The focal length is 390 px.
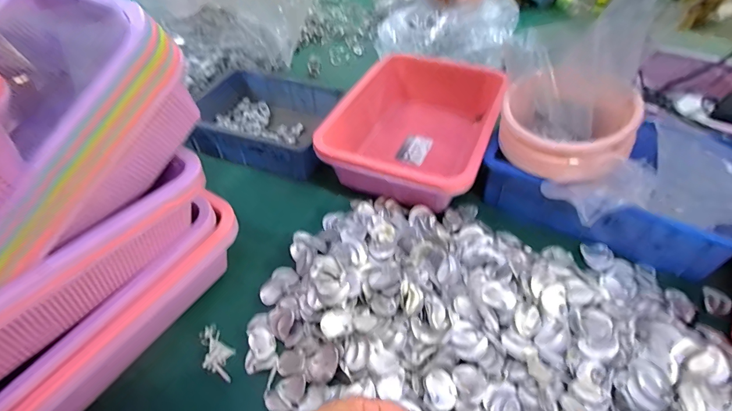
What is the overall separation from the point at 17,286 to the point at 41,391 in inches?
4.24

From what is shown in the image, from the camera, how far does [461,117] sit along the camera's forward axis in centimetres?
67.7

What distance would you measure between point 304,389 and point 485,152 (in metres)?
0.36

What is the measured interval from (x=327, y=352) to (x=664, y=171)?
1.669ft

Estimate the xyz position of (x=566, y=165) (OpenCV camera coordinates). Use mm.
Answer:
(233, -47, 455)

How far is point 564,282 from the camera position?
407mm

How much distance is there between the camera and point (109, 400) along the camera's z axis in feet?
1.25

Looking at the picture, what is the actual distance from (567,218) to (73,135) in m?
0.51

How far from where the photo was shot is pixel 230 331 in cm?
42.8

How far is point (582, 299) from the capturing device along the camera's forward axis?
0.40 meters

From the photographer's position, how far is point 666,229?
438mm

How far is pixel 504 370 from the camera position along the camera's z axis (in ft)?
1.24

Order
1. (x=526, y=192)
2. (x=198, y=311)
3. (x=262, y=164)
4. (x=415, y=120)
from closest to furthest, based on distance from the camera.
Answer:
(x=198, y=311)
(x=526, y=192)
(x=262, y=164)
(x=415, y=120)

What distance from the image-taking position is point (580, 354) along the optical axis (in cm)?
37.7

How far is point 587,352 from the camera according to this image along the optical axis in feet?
1.24

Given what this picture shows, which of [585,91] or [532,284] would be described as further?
[585,91]

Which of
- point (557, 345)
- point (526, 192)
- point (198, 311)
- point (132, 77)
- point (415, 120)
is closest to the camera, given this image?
point (132, 77)

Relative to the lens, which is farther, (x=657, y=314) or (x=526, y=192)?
(x=526, y=192)

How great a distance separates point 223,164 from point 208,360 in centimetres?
33.6

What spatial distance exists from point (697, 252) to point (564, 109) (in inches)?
8.56

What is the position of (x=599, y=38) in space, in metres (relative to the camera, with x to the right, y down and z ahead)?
(0.258, -0.185, 0.434)

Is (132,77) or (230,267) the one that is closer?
(132,77)

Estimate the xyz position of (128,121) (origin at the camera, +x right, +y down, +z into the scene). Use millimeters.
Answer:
(-180, -63, 293)
